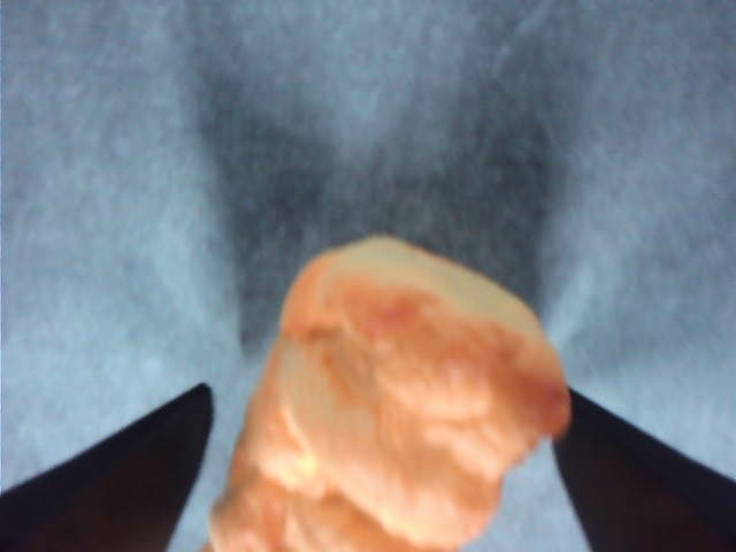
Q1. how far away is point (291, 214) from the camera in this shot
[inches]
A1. The camera is 4.8 inches from point (291, 214).

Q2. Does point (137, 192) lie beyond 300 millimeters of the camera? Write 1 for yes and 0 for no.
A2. 0

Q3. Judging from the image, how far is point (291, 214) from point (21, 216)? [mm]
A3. 69 millimeters or so.

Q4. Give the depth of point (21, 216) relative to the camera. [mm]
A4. Somewhere near 129 millimeters.

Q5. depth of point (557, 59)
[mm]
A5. It's about 104 millimeters away.

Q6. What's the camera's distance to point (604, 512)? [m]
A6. Around 0.096 meters.

